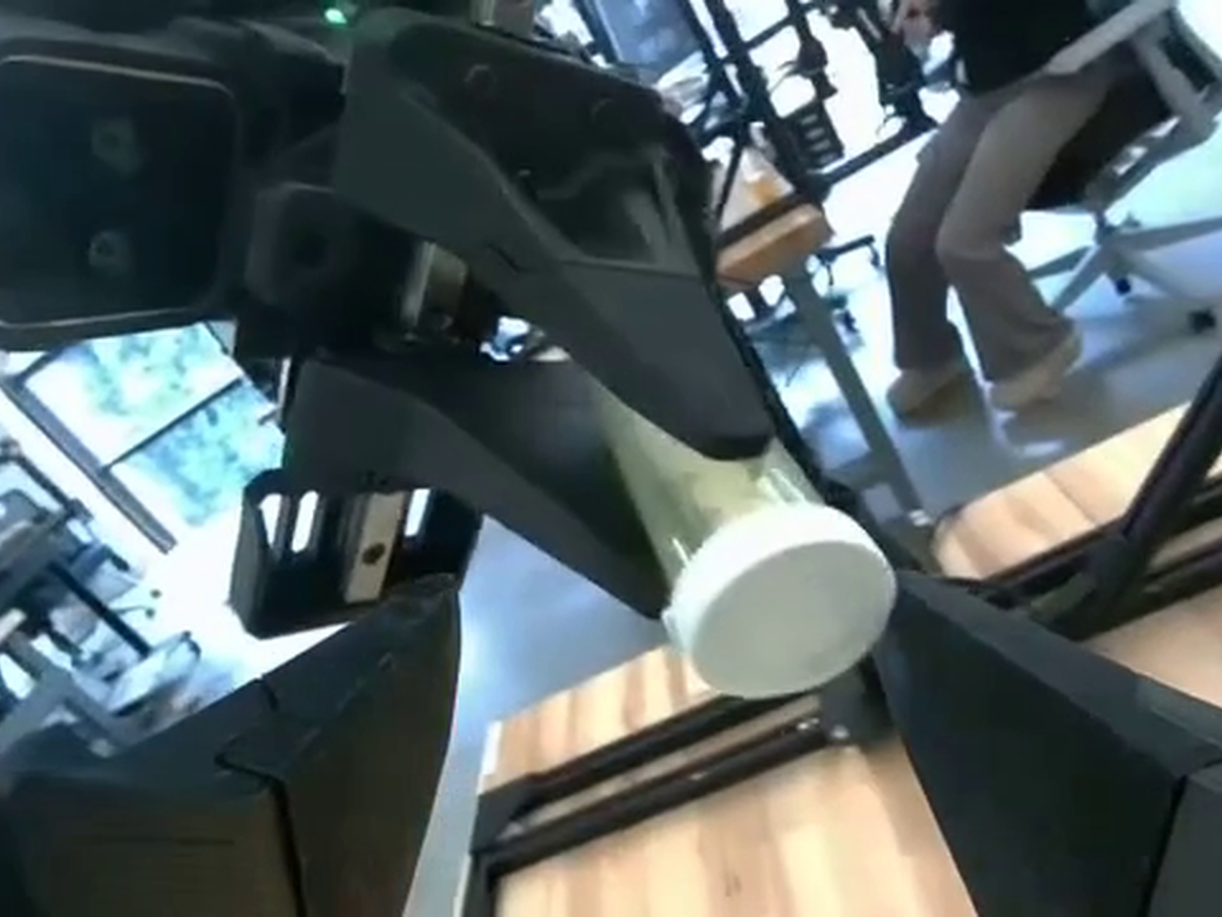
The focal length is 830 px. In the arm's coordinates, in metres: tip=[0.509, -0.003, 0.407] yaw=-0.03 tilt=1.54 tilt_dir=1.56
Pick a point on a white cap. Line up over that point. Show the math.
White cap: pixel (787, 607)
Going straight down, the gripper lands at: (664, 610)
Offset right in the picture ≈ 0.014 m
Offset up in the picture ≈ -0.010 m
Picture right, in the arm's axes = (cos(yaw), sin(yaw)) = (cos(-0.03), sin(-0.03)) = (1.000, -0.030)
Picture up, in the arm's axes = (-sin(yaw), cos(yaw)) = (0.030, 1.000)
Move = offset right × picture right + offset up × picture up = 0.014 × (1.000, -0.030) + (-0.010) × (0.030, 1.000) = (0.014, -0.010) m
New position = tip + move = (0.509, -0.003) + (0.014, -0.010) = (0.523, -0.013) m
Distance to move = √(0.014² + (-0.010)²) = 0.017 m
Lined up already (within 0.02 m)? 0.017 < 0.02, so yes
